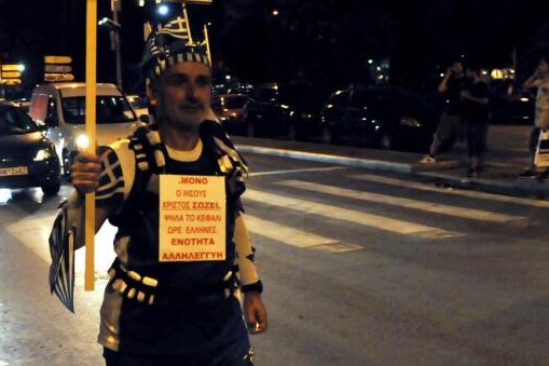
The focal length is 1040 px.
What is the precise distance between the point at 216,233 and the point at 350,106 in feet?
72.4

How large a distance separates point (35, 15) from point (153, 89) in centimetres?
7450

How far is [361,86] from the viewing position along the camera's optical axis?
26.1m

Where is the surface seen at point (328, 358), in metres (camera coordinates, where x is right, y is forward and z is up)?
(0.33, 6.46, -1.09)

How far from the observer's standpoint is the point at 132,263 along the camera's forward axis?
3.51 metres

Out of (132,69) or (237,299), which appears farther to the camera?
(132,69)

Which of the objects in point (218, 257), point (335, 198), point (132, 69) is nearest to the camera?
point (218, 257)

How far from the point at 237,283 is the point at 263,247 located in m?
6.88

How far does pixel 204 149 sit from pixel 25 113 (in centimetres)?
1418

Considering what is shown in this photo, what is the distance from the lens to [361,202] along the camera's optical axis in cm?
1401

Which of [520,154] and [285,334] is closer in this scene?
[285,334]

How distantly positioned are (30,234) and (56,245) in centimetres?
873

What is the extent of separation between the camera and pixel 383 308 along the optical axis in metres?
7.76

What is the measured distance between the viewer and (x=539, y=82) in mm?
14982

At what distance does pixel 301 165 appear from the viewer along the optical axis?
67.0ft

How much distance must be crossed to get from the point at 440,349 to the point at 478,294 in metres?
1.63

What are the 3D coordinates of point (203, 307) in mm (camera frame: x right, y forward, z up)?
(-239, 3486, -416)

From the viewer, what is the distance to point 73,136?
19591mm

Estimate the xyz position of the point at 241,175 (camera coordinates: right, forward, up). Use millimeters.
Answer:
(-119, 3684, 27)

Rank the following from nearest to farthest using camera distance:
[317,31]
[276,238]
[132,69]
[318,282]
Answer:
[318,282]
[276,238]
[317,31]
[132,69]

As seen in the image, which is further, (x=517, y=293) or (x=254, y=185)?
(x=254, y=185)

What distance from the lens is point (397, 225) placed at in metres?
11.9

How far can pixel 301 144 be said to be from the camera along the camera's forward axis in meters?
25.8
